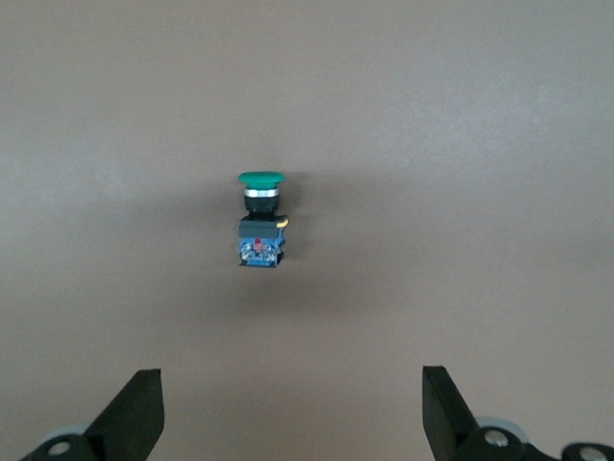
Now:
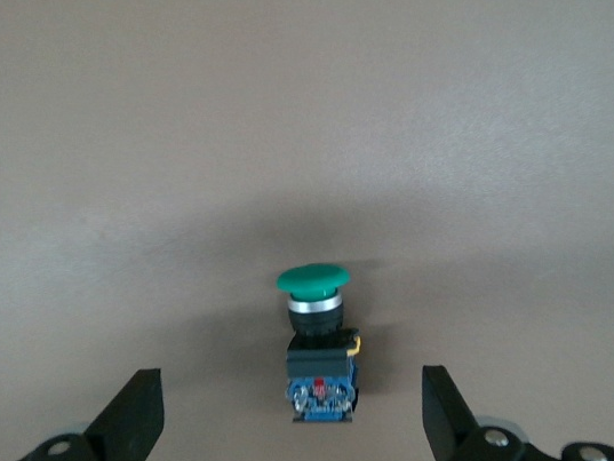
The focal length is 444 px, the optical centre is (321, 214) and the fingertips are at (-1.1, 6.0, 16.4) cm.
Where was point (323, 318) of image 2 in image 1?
[264, 201]
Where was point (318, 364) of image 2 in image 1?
[258, 230]
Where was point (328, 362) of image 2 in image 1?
[265, 229]
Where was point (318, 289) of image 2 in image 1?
[264, 183]
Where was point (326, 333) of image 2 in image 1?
[265, 211]
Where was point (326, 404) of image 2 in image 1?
[261, 255]
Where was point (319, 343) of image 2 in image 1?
[260, 217]
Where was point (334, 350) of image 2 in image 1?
[269, 222]
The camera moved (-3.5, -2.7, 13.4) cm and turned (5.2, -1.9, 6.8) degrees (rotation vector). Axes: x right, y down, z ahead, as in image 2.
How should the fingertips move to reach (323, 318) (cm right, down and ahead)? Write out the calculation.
Match in image 1: (264, 201)
Lens distortion: small
Corrected for the turn = (264, 201) rotated by (-5.2, 1.9, -6.8) degrees = (280, 247)
Disparity in y = 247 - 318 = -71 px
Pixels from centre = 247 - 214 = 33 px
Depth = (focal length * move down - pixels from centre * move ahead) / disparity = (444 * (-2.7) - 33 * 13.4) / (-71) = (-1198.8 - 442.2) / (-71) = -1641 / (-71) = 23.1 cm
Right of the camera = (x - centre x) * depth / focal length = (323 - 321) * 23.1 / 444 = 0.1 cm
Down from the camera = (y - centre y) * depth / focal length = (318 - 214) * 23.1 / 444 = 5.4 cm
From the fingertips = (right, down, depth) - fingertips = (0.1, 5.4, 23.1) - (-1.1, 6.0, 16.4) = (1.2, -0.6, 6.7) cm
Between the fingers? no
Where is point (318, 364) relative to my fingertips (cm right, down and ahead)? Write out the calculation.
Match in image 1: (258, 230)
Lens distortion: small
Corrected for the turn = (258, 230) rotated by (-5.2, 1.9, -6.8) degrees = (277, 277)
Disparity in y = 277 - 364 = -87 px
Pixels from centre = 277 - 214 = 63 px
Depth = (focal length * move down - pixels from centre * move ahead) / disparity = (444 * (-2.7) - 63 * 13.4) / (-87) = (-1198.8 - 844.2) / (-87) = -2043 / (-87) = 23.5 cm
Right of the camera = (x - centre x) * depth / focal length = (318 - 321) * 23.5 / 444 = -0.2 cm
Down from the camera = (y - centre y) * depth / focal length = (364 - 214) * 23.5 / 444 = 7.9 cm
From the fingertips = (right, down, depth) - fingertips = (-0.2, 7.9, 23.5) - (-1.1, 6.0, 16.4) = (0.9, 1.9, 7.1) cm
Between the fingers? no
